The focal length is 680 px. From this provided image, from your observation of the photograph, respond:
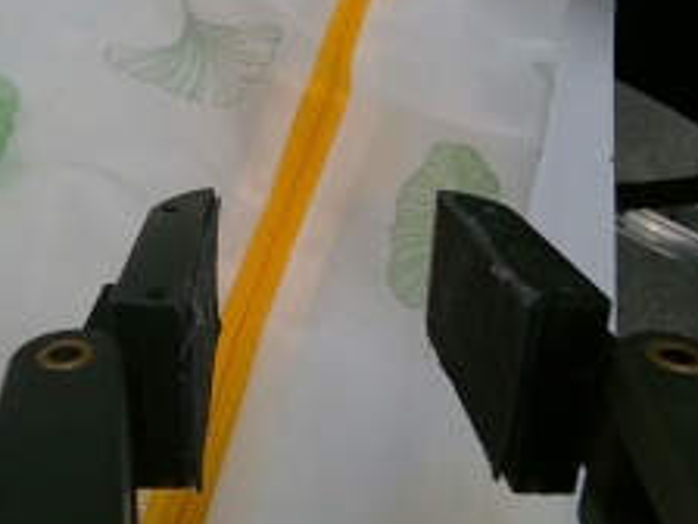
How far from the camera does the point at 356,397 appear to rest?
169mm

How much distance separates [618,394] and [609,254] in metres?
0.171

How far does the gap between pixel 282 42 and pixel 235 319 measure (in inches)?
4.30

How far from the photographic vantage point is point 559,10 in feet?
1.009

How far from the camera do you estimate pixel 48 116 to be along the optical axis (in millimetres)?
175

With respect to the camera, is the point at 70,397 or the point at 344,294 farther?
the point at 344,294

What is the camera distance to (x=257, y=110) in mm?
207

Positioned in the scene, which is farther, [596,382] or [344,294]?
[344,294]

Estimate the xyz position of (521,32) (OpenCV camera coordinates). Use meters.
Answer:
(0.070, -0.095, 0.286)

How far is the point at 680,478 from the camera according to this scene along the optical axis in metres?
0.061

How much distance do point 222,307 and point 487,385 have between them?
0.090 m

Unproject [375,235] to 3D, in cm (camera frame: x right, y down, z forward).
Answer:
(0.7, -0.8, 19.9)

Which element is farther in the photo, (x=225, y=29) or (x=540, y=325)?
(x=225, y=29)

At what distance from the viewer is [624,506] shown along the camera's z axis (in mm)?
75

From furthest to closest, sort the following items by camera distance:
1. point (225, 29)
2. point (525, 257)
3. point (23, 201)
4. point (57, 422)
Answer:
point (225, 29), point (23, 201), point (525, 257), point (57, 422)

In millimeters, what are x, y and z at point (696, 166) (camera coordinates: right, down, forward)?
(722, -203, 1519)

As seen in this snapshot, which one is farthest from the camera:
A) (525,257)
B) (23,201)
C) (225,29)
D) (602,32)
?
(602,32)

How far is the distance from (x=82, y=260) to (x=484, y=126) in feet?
0.491

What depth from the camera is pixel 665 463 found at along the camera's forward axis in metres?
0.064

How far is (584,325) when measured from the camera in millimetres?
80

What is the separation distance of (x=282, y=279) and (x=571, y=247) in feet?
0.338

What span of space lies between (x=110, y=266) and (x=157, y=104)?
0.190ft

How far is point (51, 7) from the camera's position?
0.649ft
